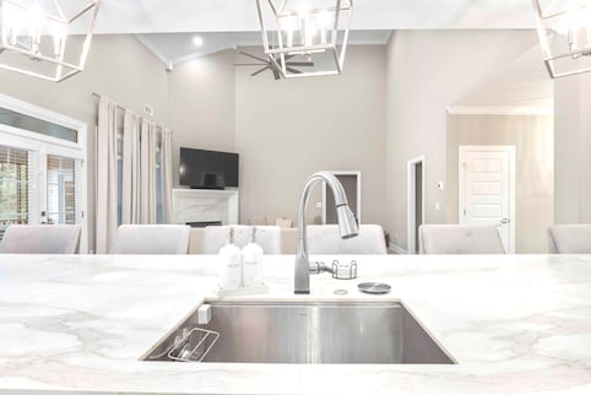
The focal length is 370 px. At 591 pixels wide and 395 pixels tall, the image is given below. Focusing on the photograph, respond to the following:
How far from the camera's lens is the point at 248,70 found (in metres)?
8.46

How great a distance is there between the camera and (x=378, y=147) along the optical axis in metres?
8.41

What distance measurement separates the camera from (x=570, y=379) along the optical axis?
0.56 metres

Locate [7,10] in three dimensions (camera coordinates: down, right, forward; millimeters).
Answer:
(-586, -901, 1208)

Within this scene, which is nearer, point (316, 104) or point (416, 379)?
point (416, 379)

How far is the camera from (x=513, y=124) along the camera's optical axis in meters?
5.40

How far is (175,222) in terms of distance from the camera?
745 cm

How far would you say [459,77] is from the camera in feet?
16.0

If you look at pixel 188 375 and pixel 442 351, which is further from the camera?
pixel 442 351

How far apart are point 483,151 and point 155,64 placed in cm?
601

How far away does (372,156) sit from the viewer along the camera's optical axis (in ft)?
27.5

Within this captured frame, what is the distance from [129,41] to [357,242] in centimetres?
586

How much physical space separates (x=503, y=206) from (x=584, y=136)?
8.24 feet

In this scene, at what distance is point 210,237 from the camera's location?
208cm

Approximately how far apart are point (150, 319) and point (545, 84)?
472 centimetres

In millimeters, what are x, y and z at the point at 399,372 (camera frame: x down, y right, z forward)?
(284, 168, 594)

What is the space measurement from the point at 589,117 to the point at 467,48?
2.03 m

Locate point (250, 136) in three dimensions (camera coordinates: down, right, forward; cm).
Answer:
(-135, -100, 842)

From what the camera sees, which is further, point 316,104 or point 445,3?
point 316,104

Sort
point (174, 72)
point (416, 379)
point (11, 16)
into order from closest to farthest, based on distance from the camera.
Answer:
point (416, 379) < point (11, 16) < point (174, 72)

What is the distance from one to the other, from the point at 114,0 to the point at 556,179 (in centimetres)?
363

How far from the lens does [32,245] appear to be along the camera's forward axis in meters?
2.16

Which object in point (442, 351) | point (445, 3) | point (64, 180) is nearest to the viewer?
point (442, 351)
